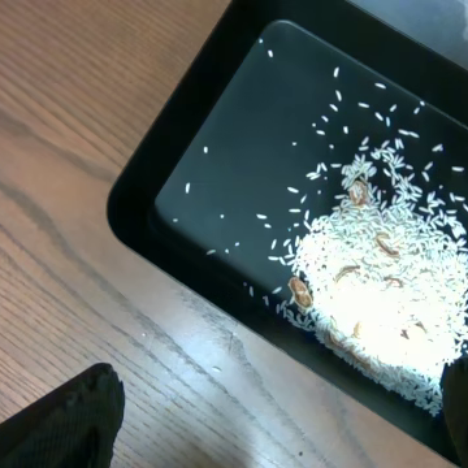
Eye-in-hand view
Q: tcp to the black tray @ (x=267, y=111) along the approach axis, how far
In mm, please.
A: 217 mm ahead.
